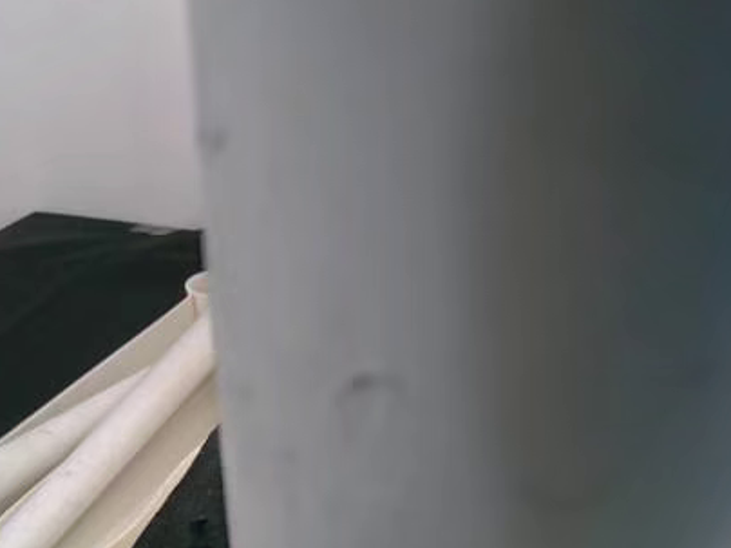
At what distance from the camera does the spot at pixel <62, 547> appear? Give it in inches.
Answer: about 15.2 in
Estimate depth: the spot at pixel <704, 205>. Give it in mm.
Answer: about 50 mm
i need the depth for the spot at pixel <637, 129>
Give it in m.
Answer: about 0.048 m
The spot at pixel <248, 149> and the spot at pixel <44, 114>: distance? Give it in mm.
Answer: about 864 mm
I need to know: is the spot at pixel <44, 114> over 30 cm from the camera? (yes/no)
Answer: yes
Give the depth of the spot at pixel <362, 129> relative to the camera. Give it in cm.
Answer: about 5.2 cm
